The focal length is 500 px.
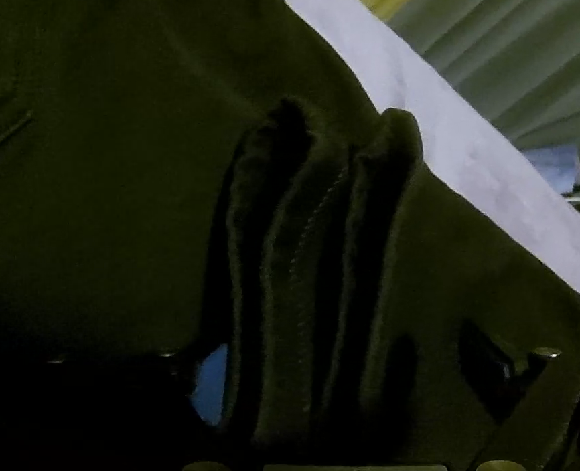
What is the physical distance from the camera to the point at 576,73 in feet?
3.507

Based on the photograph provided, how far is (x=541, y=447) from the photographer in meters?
0.065

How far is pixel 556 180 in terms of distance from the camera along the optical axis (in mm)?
1238

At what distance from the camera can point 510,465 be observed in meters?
0.061

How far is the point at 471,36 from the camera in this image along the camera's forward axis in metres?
1.002
